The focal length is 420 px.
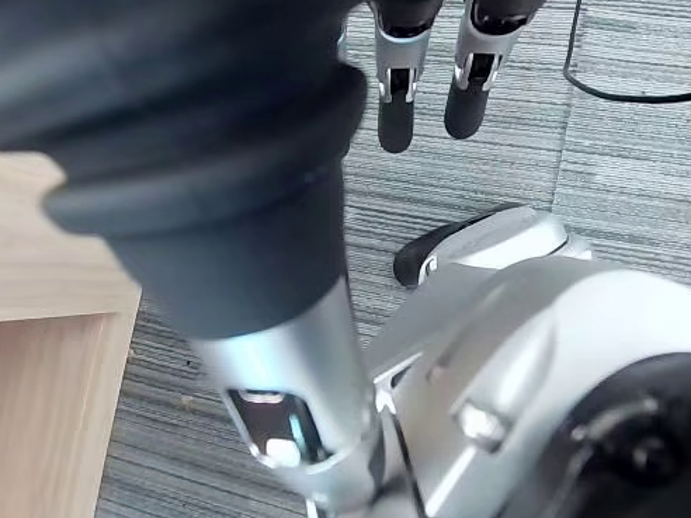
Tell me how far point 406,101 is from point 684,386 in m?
0.146

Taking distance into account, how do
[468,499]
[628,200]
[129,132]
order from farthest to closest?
[628,200], [468,499], [129,132]

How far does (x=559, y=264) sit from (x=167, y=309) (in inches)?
3.67

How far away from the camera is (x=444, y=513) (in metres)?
0.088

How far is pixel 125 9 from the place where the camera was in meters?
0.037

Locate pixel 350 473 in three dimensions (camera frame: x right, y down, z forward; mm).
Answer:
(1, 41, 83)

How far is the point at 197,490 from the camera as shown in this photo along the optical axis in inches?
24.79

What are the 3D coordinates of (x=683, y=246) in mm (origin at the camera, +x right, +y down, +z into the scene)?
(422, -16, 538)

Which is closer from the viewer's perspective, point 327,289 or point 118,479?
point 327,289

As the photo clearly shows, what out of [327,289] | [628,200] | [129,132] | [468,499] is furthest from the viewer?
[628,200]

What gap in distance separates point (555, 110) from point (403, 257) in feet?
0.947

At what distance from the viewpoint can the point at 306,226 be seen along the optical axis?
5.5 cm

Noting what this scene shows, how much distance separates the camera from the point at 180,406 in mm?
645

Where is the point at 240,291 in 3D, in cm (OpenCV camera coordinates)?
(-1.4, 0.4, 5.6)

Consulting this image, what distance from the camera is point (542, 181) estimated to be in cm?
57.7

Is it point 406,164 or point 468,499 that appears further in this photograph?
point 406,164

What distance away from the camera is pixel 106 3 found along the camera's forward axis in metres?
0.037

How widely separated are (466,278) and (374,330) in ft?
1.351

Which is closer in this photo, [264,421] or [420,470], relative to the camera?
[264,421]

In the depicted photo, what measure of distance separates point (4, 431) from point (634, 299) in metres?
0.792

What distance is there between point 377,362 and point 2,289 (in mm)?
439

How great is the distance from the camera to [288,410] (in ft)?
0.230

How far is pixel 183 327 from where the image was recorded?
61 millimetres
